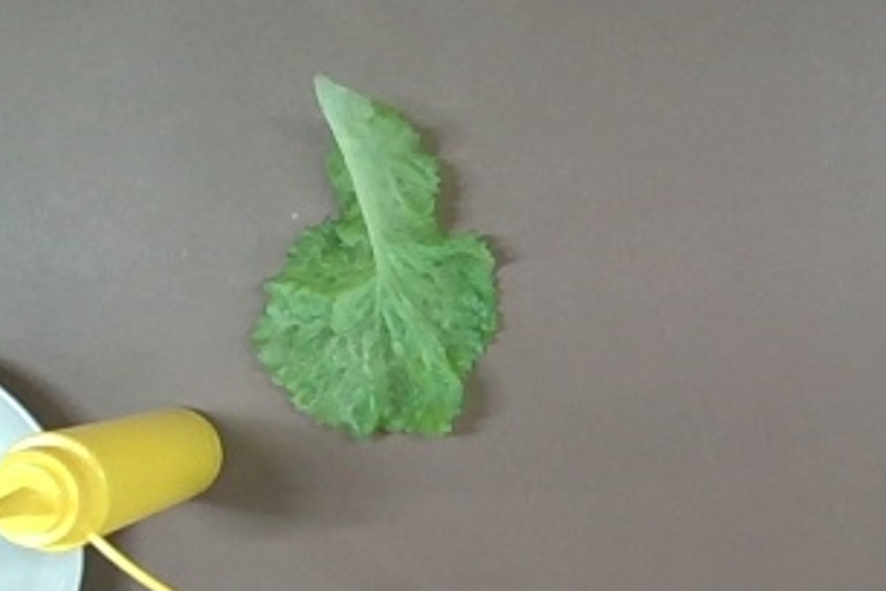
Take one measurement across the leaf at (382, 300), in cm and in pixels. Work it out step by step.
Actual size ≈ 14.5 cm
Opposite edges: (350, 429), (422, 142)
Size in pixels = √((422 − 350)² + (429 − 142)²) = 296 px
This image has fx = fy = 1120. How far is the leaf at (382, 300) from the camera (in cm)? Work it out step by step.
Depth = focal length × actual size ÷ size in pixels = 1120 × 14.5 ÷ 296 = 54.9 cm
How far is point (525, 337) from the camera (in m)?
0.560
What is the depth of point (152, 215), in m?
0.560
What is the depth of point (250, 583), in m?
0.582
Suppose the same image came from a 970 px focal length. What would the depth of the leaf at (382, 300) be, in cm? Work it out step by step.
Depth = focal length × actual size ÷ size in pixels = 970 × 14.5 ÷ 296 = 47.5 cm
